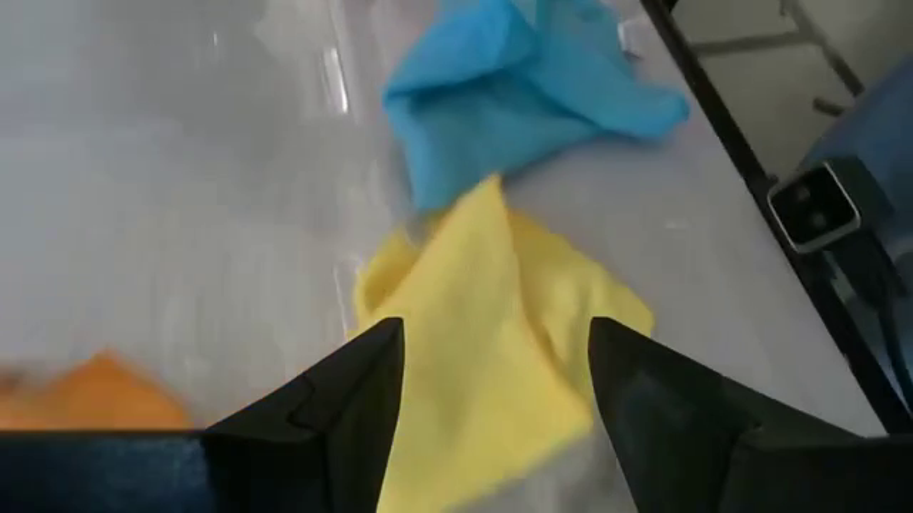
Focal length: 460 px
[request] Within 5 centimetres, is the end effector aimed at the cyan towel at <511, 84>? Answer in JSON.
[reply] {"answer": false}
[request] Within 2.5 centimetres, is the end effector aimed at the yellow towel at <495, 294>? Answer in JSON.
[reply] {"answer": false}
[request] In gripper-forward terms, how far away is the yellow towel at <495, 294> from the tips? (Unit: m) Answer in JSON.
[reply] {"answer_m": 0.112}
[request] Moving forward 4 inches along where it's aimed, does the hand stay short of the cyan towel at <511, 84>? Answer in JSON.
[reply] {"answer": true}
